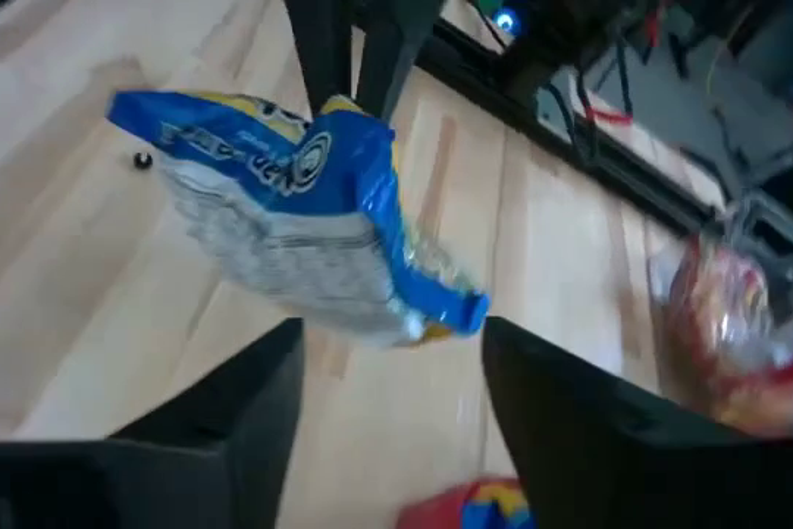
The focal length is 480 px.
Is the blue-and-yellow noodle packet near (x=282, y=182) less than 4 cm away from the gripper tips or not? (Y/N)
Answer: N.
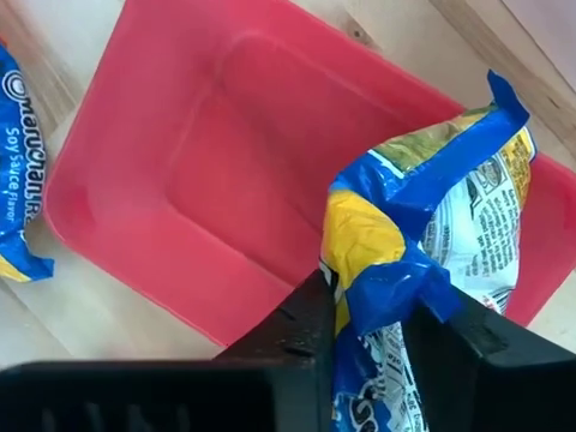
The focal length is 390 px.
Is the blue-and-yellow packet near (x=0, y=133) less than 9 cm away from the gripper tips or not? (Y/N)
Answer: N.
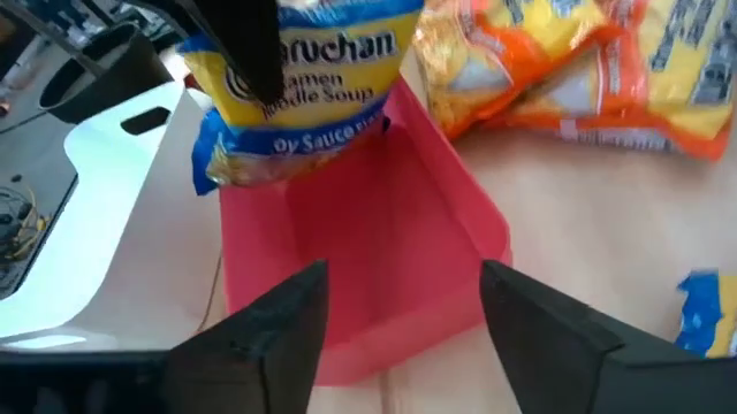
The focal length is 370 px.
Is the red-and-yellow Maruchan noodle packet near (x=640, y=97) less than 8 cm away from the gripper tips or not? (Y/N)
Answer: N.
